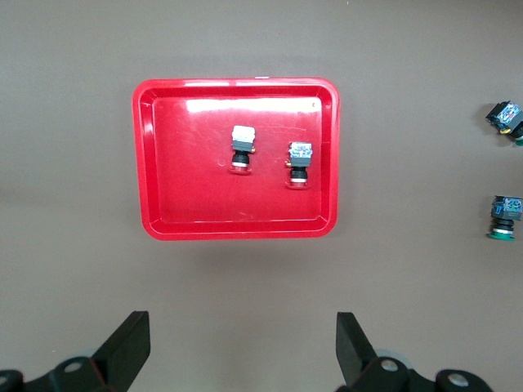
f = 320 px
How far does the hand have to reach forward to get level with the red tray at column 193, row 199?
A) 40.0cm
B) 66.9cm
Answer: A) 40.0cm
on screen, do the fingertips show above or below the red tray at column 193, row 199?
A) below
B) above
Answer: A) below
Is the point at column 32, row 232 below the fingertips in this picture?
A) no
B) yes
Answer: A) no
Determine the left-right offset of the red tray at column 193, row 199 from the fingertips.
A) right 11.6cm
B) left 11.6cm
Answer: B) left 11.6cm
